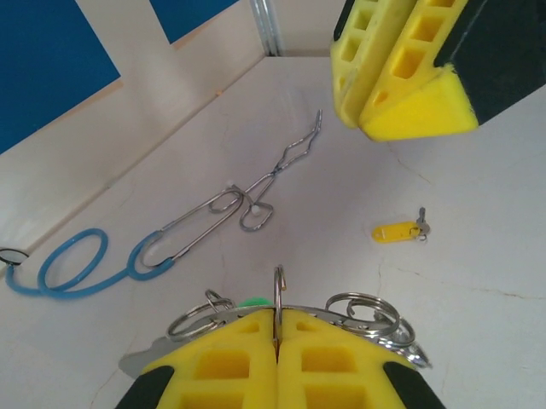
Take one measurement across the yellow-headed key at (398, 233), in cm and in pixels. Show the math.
Physical size ≈ 5.3 cm
Opposite edges: (379, 242), (425, 222)
Apparent size = sqrt((425 - 379)^2 + (242 - 222)^2) = 50 px
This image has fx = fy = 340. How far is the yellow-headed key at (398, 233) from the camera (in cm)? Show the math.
Distance from the camera = focal length * physical size / apparent size = 340 * 5.3 / 50 = 36.0 cm
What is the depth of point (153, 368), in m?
0.065
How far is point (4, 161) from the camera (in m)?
0.489
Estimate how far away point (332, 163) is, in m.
0.465
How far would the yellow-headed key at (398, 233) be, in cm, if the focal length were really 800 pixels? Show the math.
Distance from the camera = focal length * physical size / apparent size = 800 * 5.3 / 50 = 84.8 cm
